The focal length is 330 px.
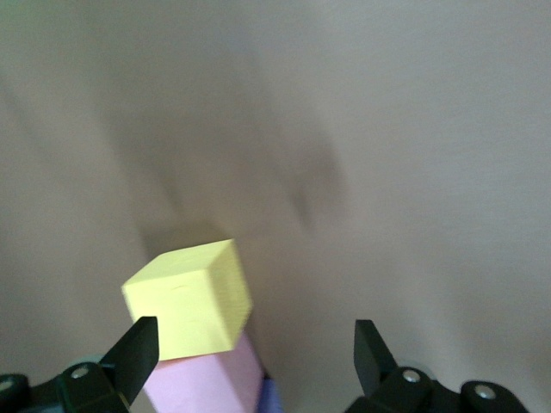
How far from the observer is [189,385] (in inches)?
8.88

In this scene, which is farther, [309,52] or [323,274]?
[323,274]

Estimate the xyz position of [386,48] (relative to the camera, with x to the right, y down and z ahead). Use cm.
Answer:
(6.6, -9.8, 20.0)

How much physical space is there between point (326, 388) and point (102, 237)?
22.9 cm

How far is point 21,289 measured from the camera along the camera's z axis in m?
0.323

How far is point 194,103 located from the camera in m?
0.236

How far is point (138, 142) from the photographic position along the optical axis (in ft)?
0.833

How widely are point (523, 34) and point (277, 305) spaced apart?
23.5 centimetres

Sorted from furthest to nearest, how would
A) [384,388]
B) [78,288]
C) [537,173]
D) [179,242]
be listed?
[78,288], [179,242], [537,173], [384,388]

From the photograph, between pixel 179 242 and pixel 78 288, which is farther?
pixel 78 288

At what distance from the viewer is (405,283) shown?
23.6 centimetres

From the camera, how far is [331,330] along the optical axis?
259mm

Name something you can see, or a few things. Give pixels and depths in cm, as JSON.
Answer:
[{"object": "yellow cube", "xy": [191, 298], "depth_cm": 20.8}]

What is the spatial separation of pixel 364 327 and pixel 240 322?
118 millimetres

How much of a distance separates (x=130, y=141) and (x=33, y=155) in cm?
9.6

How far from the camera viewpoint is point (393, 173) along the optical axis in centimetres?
21.9

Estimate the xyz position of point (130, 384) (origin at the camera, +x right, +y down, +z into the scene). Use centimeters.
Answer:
(-5.4, 6.4, 12.2)

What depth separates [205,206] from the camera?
25.5cm
